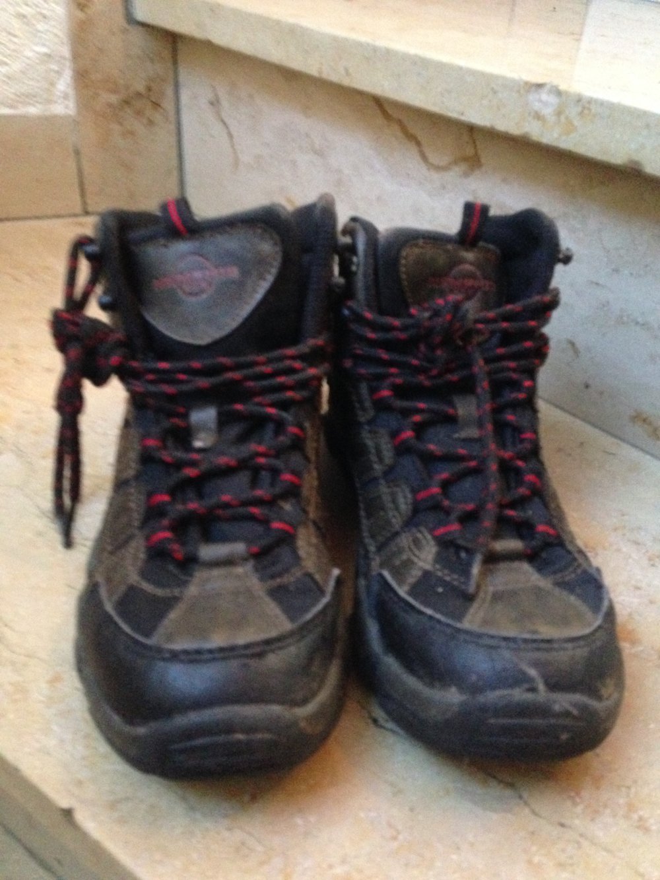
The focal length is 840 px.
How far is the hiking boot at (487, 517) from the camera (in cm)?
38.7
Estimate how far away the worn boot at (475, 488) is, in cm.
38.7
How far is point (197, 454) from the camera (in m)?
0.320
